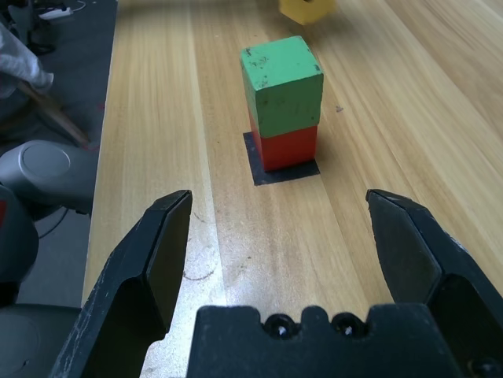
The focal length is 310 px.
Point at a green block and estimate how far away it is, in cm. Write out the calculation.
Location: (281, 71)
Endpoints: (274, 42), (295, 130)
Size in the image = √((295 − 274)² + (130 − 42)²) = 90 px
True size ≈ 5.6 cm
Distance from the camera = focal length × true size ÷ size in the image = 310 × 5.6 ÷ 90 = 19.3 cm
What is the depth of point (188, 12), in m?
0.383
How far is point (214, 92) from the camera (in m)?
0.293
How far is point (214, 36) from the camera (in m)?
0.348
